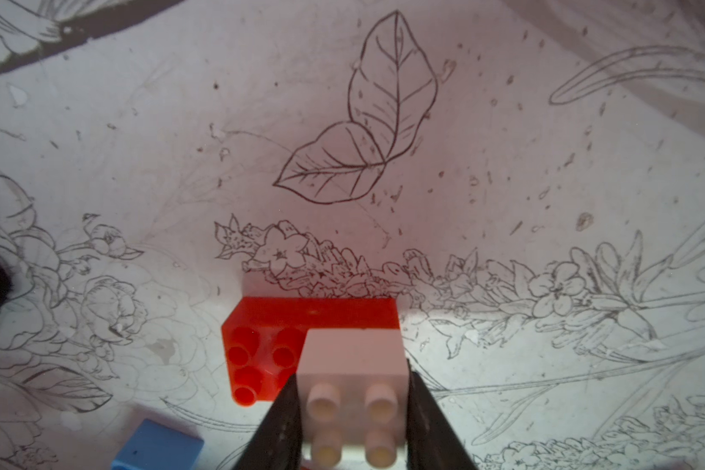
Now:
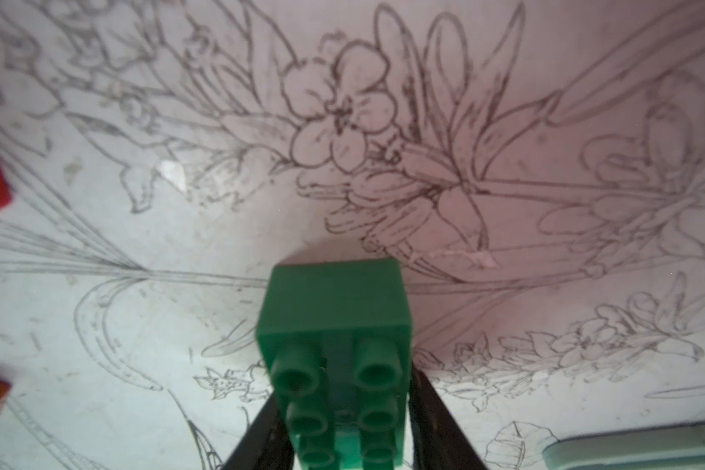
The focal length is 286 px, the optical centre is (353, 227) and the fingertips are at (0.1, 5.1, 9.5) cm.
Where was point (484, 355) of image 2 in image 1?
[679, 415]
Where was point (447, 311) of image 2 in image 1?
[640, 384]
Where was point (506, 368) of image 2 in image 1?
[703, 423]
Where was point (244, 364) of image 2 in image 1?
[499, 448]
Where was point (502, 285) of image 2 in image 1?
[675, 359]
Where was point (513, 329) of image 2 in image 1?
[696, 389]
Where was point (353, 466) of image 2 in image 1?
out of view
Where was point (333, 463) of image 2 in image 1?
out of view
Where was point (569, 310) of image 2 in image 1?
out of view
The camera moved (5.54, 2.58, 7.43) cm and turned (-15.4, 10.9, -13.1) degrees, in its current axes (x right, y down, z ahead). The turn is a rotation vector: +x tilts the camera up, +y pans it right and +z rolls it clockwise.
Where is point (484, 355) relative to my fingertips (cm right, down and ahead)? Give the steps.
In image 1: (679, 415)
Lens distortion: small, but non-square pixels can throw off triangulation
Estimated depth ≈ 9.3 cm
Right of the camera ≈ 4.3 cm
Down from the camera ≈ 3.9 cm
Offset = (right, down, depth) - fingertips = (4.3, 3.9, 9.3) - (0.1, 5.1, 9.5) = (4.2, -1.2, -0.2) cm
Is that point where the fingertips would close? maybe
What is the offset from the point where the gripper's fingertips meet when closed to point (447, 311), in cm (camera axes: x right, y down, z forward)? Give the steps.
In image 1: (640, 384)
Lens distortion: small, but non-square pixels can throw off triangulation
Estimated depth ≈ 8.2 cm
Right of the camera = (x - centre x) · depth / focal length = (447 - 353) · 8.2 / 286 = 2.7 cm
Down from the camera = (y - centre y) · depth / focal length = (311 - 227) · 8.2 / 286 = 2.4 cm
Offset = (right, down, depth) - fingertips = (2.7, 2.4, 8.2) - (0.1, 5.1, 9.5) = (2.6, -2.7, -1.3) cm
Is that point where the fingertips would close? no
